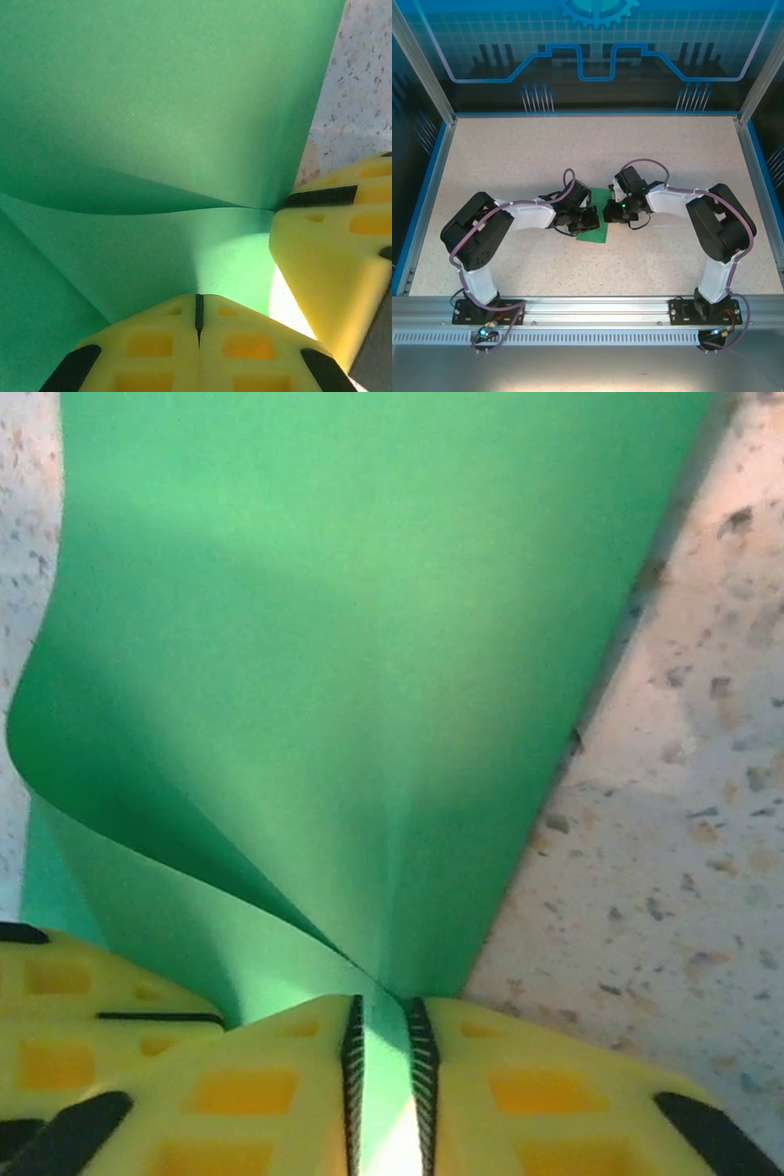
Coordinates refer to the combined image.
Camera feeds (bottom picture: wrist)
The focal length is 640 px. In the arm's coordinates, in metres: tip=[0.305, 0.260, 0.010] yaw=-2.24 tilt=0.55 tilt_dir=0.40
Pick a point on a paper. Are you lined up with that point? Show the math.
Paper: pixel (345, 688)
Going straight down, the gripper lands at: (395, 1020)
Gap right in the picture ≈ -0.006 m
Gap up in the picture ≈ 0.048 m
Picture right, in the arm's axes = (cos(yaw), sin(yaw)) = (cos(-2.24), sin(-2.24)) = (-0.620, -0.784)
Picture up, in the arm's axes = (-sin(yaw), cos(yaw)) = (0.784, -0.620)
Move = gap right * picture right + gap up * picture up = -0.006 * (-0.620, -0.784) + 0.048 * (0.784, -0.620) = (0.041, -0.025) m
Goal = tip + move = (0.305, 0.260) + (0.041, -0.025) = (0.346, 0.235) m
Length of the move = sqrt(0.041^2 + (-0.025)^2) = 0.048 m
Lined up (within 0.02 m)? 0.048 >= 0.02, so no
